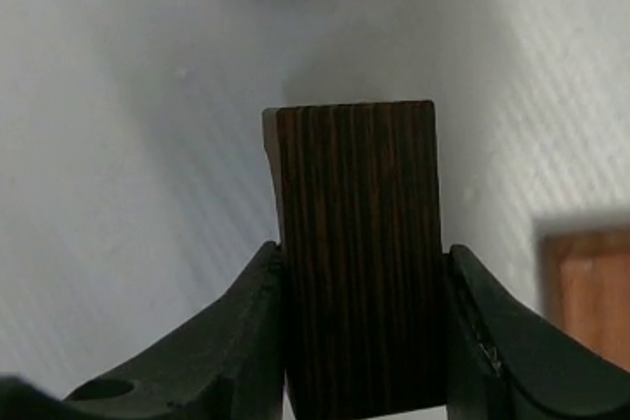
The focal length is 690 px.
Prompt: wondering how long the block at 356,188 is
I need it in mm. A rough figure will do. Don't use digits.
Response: Fifty-eight millimetres.

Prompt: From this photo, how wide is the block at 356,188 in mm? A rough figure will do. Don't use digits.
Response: Twenty-eight millimetres.

